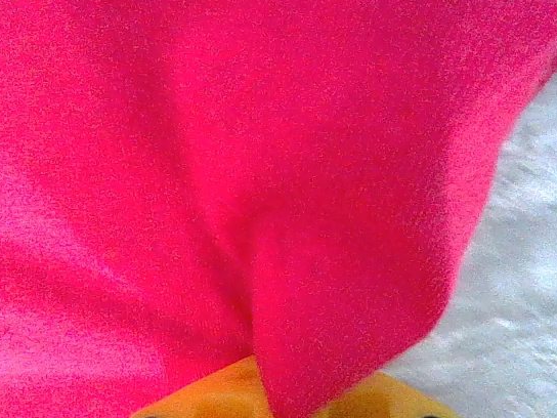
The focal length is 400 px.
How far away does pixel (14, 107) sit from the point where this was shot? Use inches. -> The camera is 3.5 in from pixel (14, 107).
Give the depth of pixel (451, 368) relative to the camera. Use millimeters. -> Estimated at 97 mm.
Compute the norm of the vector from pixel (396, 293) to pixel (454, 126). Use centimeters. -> Around 3.8 cm, point to point.
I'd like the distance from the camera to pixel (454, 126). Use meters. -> 0.081 m or so.
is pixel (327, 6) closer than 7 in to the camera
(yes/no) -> Yes
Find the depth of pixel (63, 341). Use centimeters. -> I'd say 9.7 cm.
